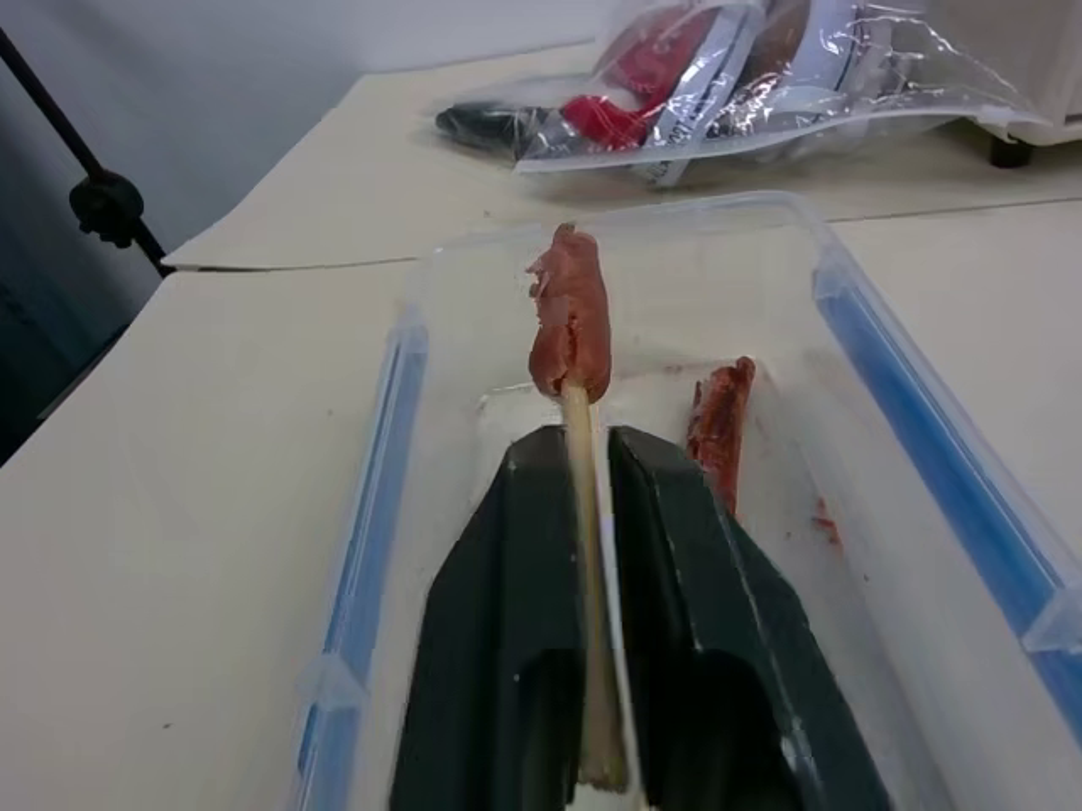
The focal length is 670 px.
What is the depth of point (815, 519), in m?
0.189
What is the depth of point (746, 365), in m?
0.227
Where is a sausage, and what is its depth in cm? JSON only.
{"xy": [572, 350], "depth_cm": 11.8}
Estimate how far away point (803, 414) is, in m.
0.216
